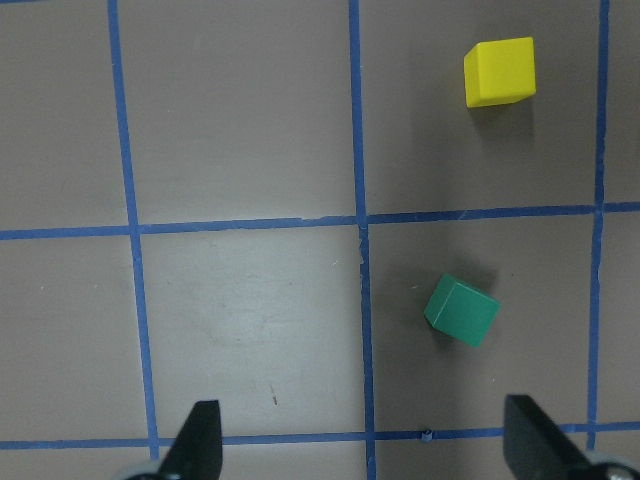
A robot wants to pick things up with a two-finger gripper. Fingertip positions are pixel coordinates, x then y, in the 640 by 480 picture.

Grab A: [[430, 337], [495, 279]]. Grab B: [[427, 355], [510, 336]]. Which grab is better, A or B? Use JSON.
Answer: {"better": "A", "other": "slips"}

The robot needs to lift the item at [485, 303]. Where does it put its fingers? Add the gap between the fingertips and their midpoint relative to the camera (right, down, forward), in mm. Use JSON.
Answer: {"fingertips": [[444, 344], [474, 266]], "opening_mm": 85, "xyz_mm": [132, 68, 471]}

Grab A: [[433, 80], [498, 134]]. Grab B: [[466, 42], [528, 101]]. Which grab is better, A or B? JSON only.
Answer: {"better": "B", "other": "slips"}

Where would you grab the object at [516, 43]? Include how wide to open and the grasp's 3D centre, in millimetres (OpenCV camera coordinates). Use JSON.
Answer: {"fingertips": [[497, 34], [499, 115]], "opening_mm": 75, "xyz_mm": [161, -155, 443]}

